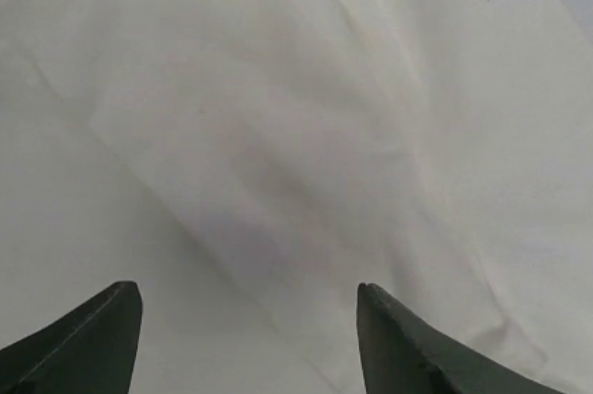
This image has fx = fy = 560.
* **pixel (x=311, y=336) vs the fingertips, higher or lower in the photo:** lower
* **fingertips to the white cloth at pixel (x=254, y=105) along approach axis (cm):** 6.7
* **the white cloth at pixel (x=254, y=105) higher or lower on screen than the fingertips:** higher
